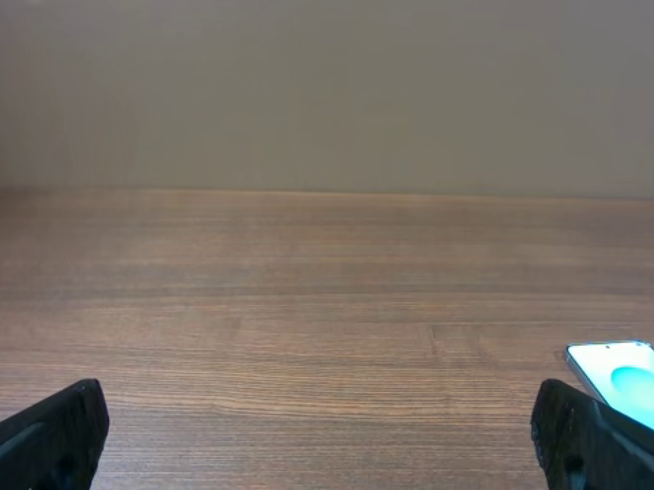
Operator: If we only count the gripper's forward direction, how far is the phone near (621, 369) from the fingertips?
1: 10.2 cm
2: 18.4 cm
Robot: 2
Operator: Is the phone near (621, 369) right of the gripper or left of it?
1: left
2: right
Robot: 2
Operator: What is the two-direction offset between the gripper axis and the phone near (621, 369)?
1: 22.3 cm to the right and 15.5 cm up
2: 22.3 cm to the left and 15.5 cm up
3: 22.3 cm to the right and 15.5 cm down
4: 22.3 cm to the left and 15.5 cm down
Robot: 3
